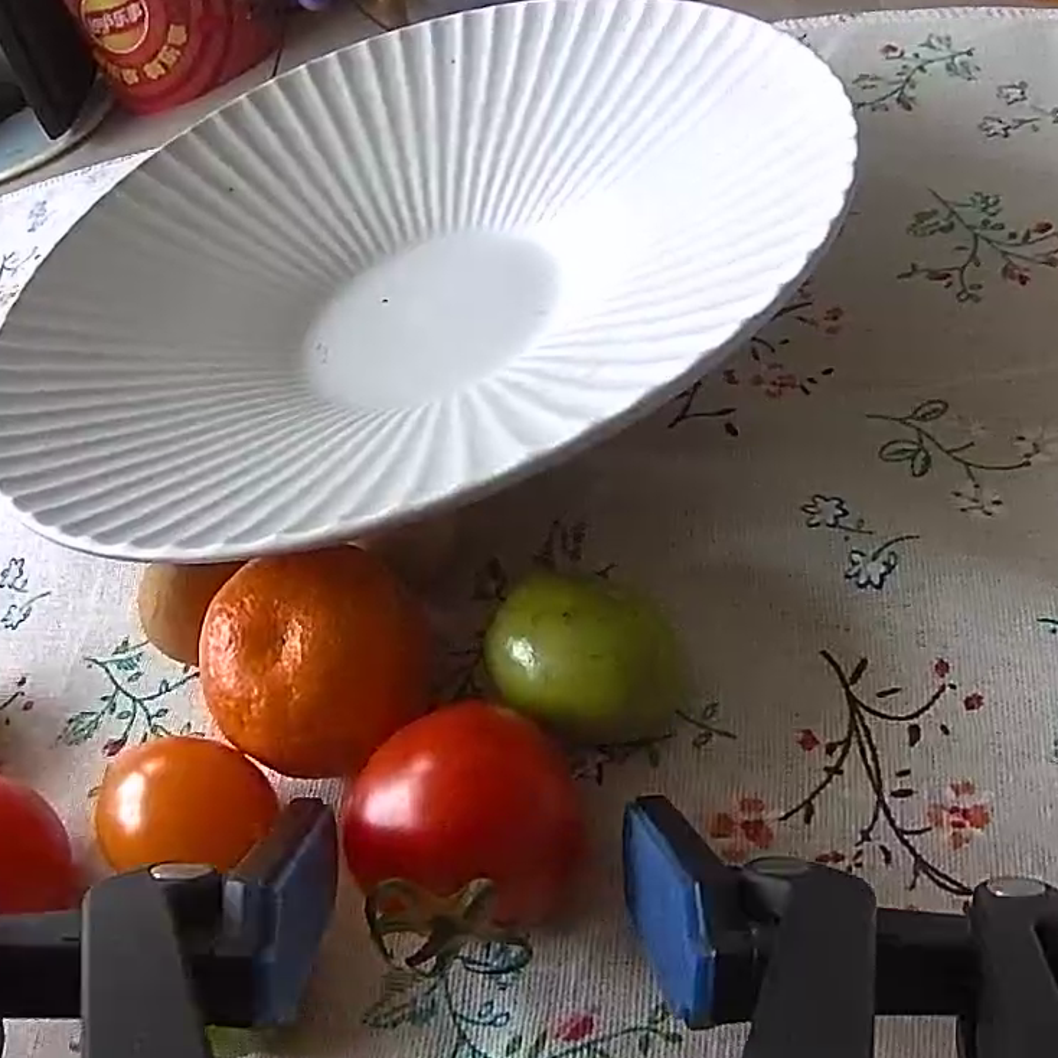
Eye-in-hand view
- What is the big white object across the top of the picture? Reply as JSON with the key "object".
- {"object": "plate"}
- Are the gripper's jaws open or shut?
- The gripper's jaws are open.
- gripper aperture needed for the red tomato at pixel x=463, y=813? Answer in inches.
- Around 1.4 in.
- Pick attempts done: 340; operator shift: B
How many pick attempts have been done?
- 340 pick attempts have been done.
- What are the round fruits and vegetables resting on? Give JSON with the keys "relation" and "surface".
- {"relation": "on", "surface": "floral tablecloth"}
